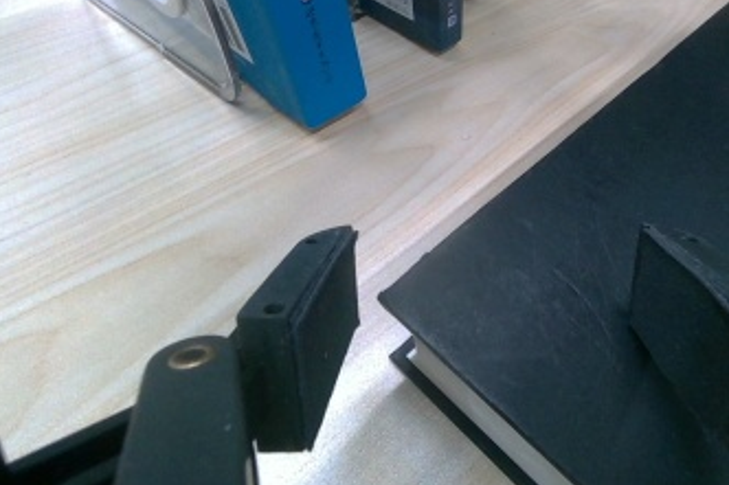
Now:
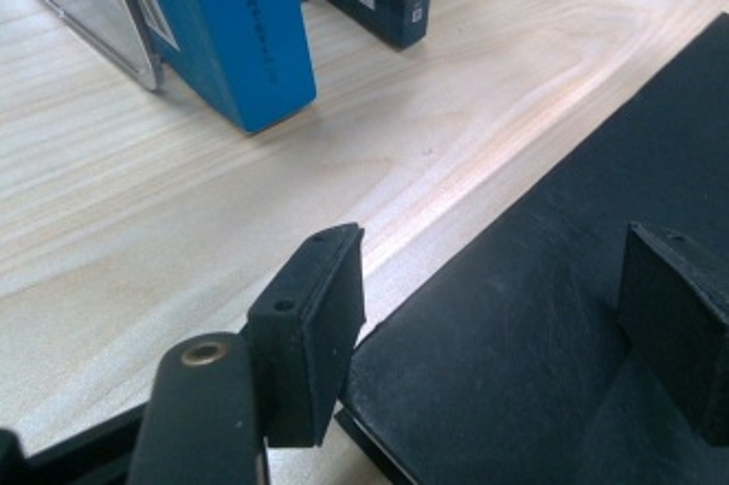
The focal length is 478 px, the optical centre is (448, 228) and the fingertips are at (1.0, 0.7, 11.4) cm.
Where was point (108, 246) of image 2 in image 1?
[202, 225]
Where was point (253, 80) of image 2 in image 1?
[313, 81]
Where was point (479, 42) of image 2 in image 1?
[511, 42]
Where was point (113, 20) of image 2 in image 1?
[202, 50]
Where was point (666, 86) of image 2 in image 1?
[686, 55]
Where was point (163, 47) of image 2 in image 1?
[241, 64]
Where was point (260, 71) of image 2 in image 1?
[318, 73]
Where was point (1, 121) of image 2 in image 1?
[119, 134]
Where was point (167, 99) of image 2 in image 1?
[244, 108]
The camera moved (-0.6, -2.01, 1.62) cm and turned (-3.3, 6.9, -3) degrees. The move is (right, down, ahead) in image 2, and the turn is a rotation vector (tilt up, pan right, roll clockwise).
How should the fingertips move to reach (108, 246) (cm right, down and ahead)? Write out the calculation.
Same point in image 1: (202, 225)
Lens distortion: small
Without the rotation = (202, 225) rotated by (3.3, -6.9, 3) degrees = (124, 181)
Shift in y = 181 - 246 = -65 px
Pixels from centre = 181 - 228 = -47 px
Depth = (focal length * move down - pixels from centre * move ahead) / shift = (478 * (-2.01) - (-47) * 1.62) / (-65) = (-960.78 - (-76.14)) / (-65) = -884.64 / (-65) = 13.6 cm
Right of the camera = (x - centre x) * depth / focal length = (108 - 448) * 13.6 / 478 = -9.7 cm
Down from the camera = (y - centre y) * depth / focal length = (246 - 228) * 13.6 / 478 = 0.5 cm
Offset = (right, down, depth) - fingertips = (-9.7, 0.5, 13.6) - (1.0, 0.7, 11.4) = (-10.7, -0.2, 2.2) cm
Would closing now pinch that exact spot? no
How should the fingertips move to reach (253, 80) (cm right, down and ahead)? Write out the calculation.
Same point in image 1: (313, 81)
Lens distortion: small
Without the rotation = (313, 81) rotated by (3.3, -6.9, 3) degrees = (254, 34)
Shift in y = 34 - 80 = -46 px
Pixels from centre = 34 - 228 = -194 px
Depth = (focal length * move down - pixels from centre * move ahead) / shift = (478 * (-2.01) - (-194) * 1.62) / (-46) = (-960.78 - (-314.28)) / (-46) = -646.5 / (-46) = 14.1 cm
Right of the camera = (x - centre x) * depth / focal length = (253 - 448) * 14.1 / 478 = -5.8 cm
Down from the camera = (y - centre y) * depth / focal length = (80 - 228) * 14.1 / 478 = -4.4 cm
Offset = (right, down, depth) - fingertips = (-5.8, -4.4, 14.1) - (1.0, 0.7, 11.4) = (-6.8, -5.1, 2.7) cm
Would closing now pinch that exact spot? no
